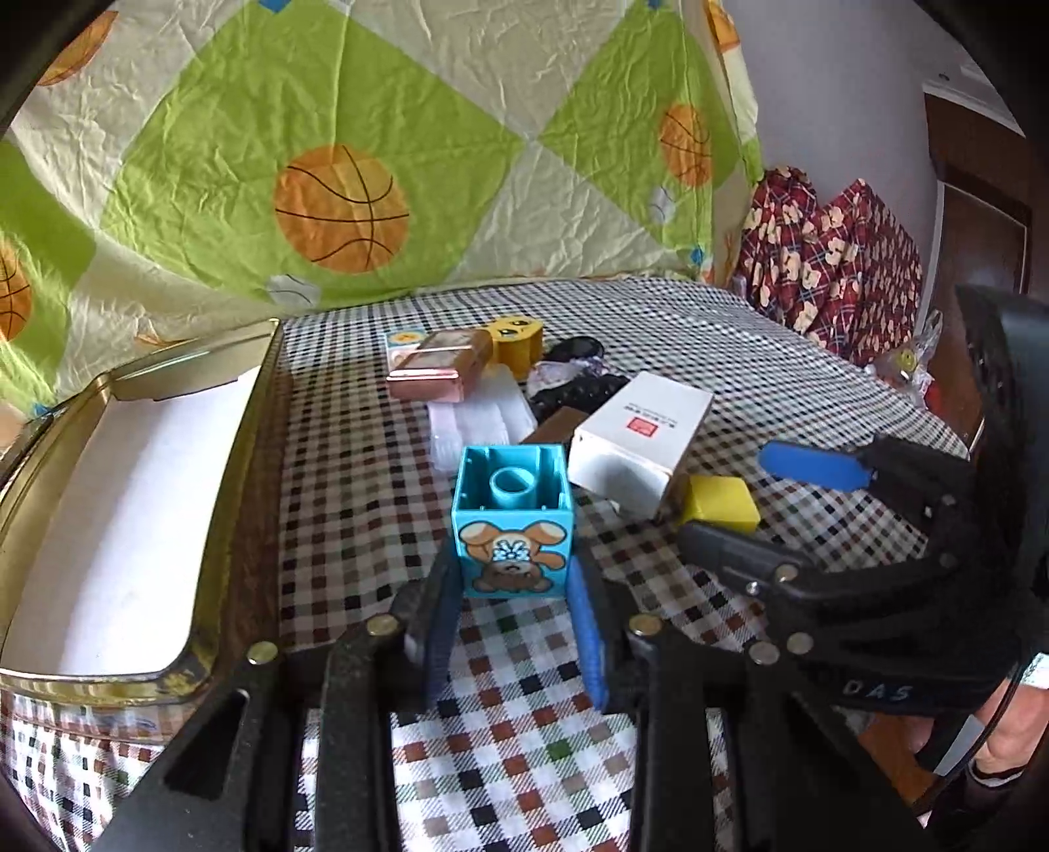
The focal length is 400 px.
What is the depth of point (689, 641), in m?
0.07
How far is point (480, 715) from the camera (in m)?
0.12
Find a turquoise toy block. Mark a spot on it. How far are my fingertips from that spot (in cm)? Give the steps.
Where the fingertips would meet: pixel (512, 552), depth ≈ 13.1 cm
Turquoise toy block: pixel (511, 510), depth ≈ 11.1 cm
Ahead = object depth - fingertip depth = 11.1 - 13.1 = -2.0 cm
Right of the fingertips ≈ 0.0 cm
Down from the fingertips ≈ -1.7 cm
Distance = sqrt(ahead^2 + right^2 + down^2) = sqrt((-2.0)^2 + 0.0^2 + (-1.7)^2) = 2.6 cm
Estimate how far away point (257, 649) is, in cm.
6.6
